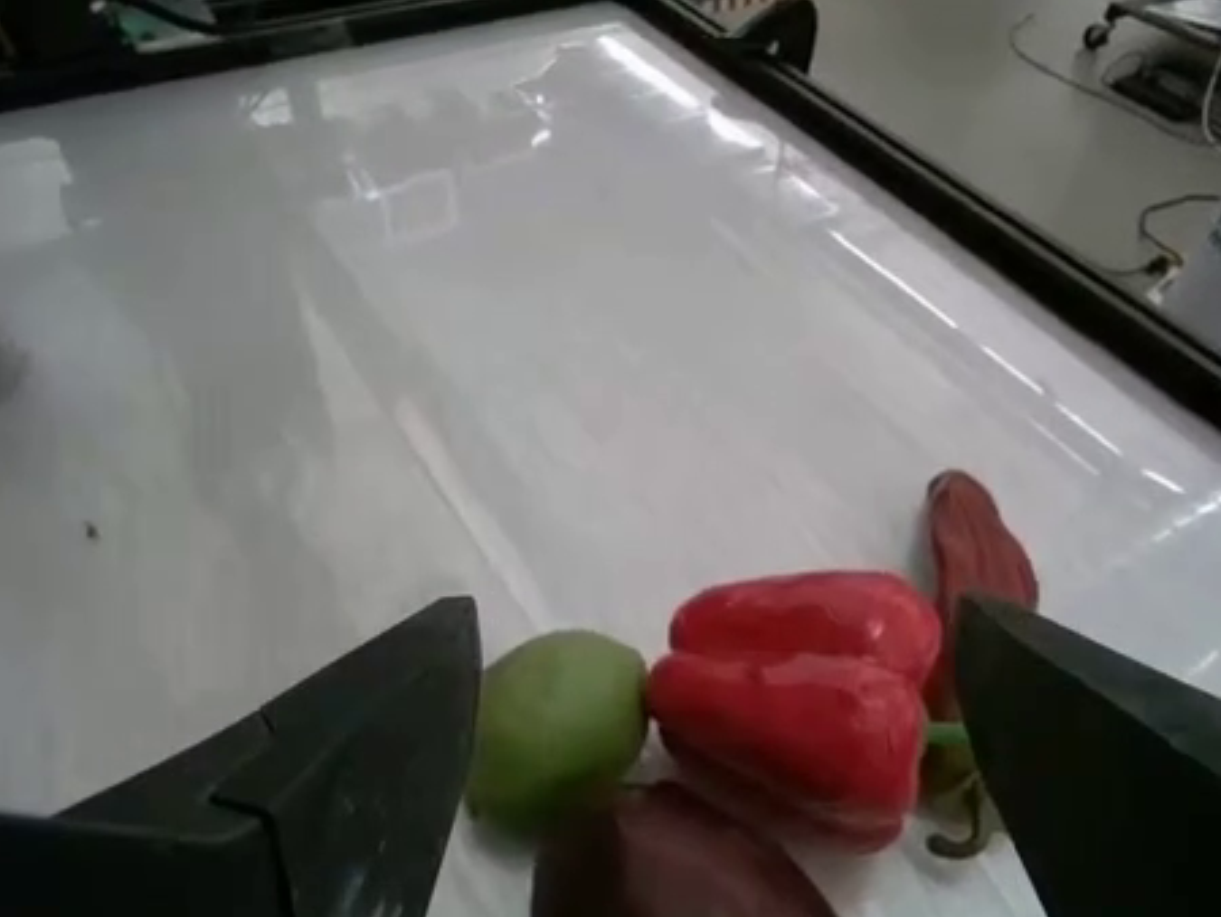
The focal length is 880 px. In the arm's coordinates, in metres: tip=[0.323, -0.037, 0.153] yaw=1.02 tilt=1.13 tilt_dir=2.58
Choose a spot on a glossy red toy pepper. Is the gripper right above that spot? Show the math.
Glossy red toy pepper: pixel (801, 698)
Where the gripper would land: (674, 904)
Gap right in the image: about 0.032 m
Gap up in the image: about 0.047 m
Image right, in the arm's axes = (cos(yaw), sin(yaw)) = (cos(1.02), sin(1.02)) = (0.523, 0.852)
Image up, in the arm's axes = (-sin(yaw), cos(yaw)) = (-0.852, 0.523)
Move = gap right * image right + gap up * image up = 0.032 * (0.523, 0.852) + 0.047 * (-0.852, 0.523) = (-0.023, 0.052) m
Goal = tip + move = (0.323, -0.037) + (-0.023, 0.052) = (0.300, 0.015) m
Distance to move = sqrt((-0.023)^2 + 0.052^2) = 0.057 m
Lined up (within 0.02 m)? 0.057 >= 0.02, so no
